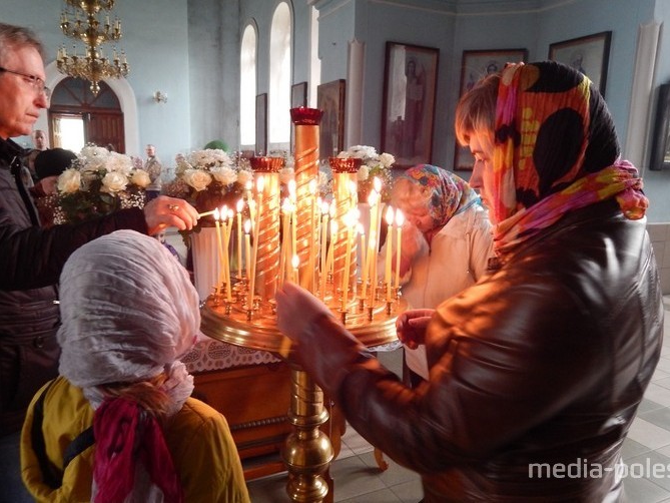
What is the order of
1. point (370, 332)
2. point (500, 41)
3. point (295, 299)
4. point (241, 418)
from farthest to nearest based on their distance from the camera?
point (500, 41)
point (241, 418)
point (370, 332)
point (295, 299)

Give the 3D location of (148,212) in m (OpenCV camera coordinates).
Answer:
(-0.50, -0.10, 1.33)

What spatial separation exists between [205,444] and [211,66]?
13711 mm

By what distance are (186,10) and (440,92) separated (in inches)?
346

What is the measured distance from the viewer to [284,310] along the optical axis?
100cm

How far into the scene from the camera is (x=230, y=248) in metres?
2.23

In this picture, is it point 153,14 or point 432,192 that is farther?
point 153,14

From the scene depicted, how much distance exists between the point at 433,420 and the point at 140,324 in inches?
25.6

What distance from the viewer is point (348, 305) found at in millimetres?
1385

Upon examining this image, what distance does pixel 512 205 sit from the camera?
94 centimetres

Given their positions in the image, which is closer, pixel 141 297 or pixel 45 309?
pixel 141 297

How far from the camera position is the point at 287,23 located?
10.7 meters

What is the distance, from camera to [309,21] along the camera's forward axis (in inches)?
356

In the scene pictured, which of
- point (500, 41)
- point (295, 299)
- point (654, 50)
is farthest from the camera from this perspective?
point (500, 41)

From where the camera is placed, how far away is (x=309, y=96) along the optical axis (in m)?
8.99

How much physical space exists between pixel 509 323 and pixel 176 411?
0.79 m

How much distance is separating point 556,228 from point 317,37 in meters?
8.15

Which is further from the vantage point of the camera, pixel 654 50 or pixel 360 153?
pixel 654 50

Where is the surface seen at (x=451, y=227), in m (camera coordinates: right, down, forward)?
(0.52, -0.11, 2.26)

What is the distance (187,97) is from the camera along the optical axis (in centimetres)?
1310

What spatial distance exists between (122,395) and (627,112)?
6.54m

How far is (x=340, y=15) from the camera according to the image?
684 centimetres

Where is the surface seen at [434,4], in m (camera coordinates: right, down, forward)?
(1.36, -3.39, 6.88)
